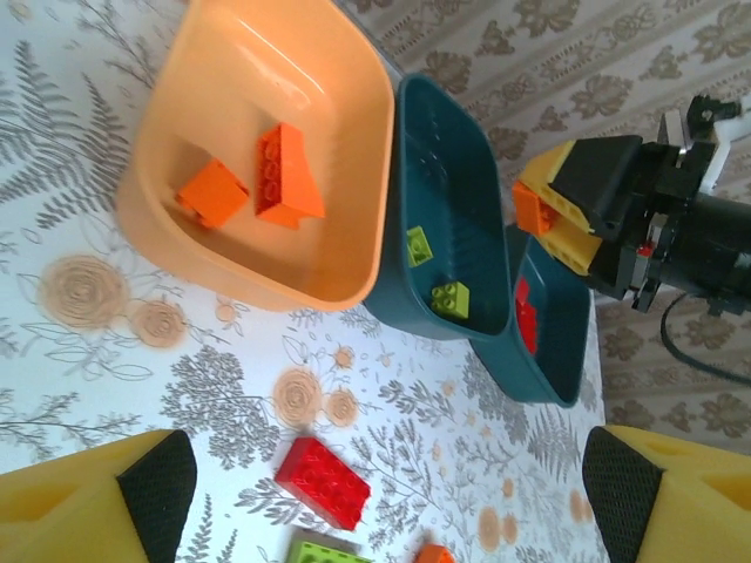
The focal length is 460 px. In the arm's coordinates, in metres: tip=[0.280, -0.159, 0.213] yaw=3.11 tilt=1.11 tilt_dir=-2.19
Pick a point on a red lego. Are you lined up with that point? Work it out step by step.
Red lego: at (319, 480)
Spot straight below the gripper: (77, 462)
Gap right in the image ~ 0.135 m
Gap up in the image ~ -0.010 m
Image right, in the arm's axes = (cos(yaw), sin(yaw)) = (cos(3.11), sin(3.11)) = (-1.000, 0.032)
Image up, in the arm's axes = (-sin(yaw), cos(yaw)) = (-0.032, -1.000)
Move = gap right * image right + gap up * image up = 0.135 * (-1.000, 0.032) + (-0.010) * (-0.032, -1.000) = (-0.135, 0.014) m
Goal = tip + move = (0.280, -0.159) + (-0.135, 0.014) = (0.145, -0.145) m
Distance to move = sqrt((-0.135)**2 + 0.014**2) = 0.136 m
Lined up (within 0.02 m)? 0.136 >= 0.02, so no
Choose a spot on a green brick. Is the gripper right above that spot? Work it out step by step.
Green brick: at (452, 296)
Spot straight below the gripper: (77, 462)
Gap right in the image ~ 0.278 m
Gap up in the image ~ 0.151 m
Image right, in the arm's axes = (cos(yaw), sin(yaw)) = (cos(3.11), sin(3.11)) = (-1.000, 0.032)
Image up, in the arm's axes = (-sin(yaw), cos(yaw)) = (-0.032, -1.000)
Move = gap right * image right + gap up * image up = 0.278 * (-1.000, 0.032) + 0.151 * (-0.032, -1.000) = (-0.283, -0.142) m
Goal = tip + move = (0.280, -0.159) + (-0.283, -0.142) = (-0.003, -0.301) m
Distance to move = sqrt((-0.283)**2 + (-0.142)**2) = 0.317 m
Lined up (within 0.02 m)? 0.317 >= 0.02, so no
